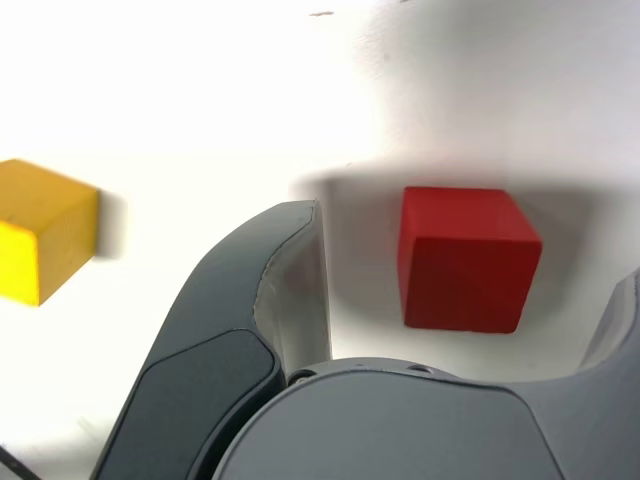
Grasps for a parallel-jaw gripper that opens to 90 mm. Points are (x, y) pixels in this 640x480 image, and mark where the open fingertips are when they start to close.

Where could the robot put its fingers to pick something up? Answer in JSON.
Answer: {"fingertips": [[339, 256], [565, 254]]}

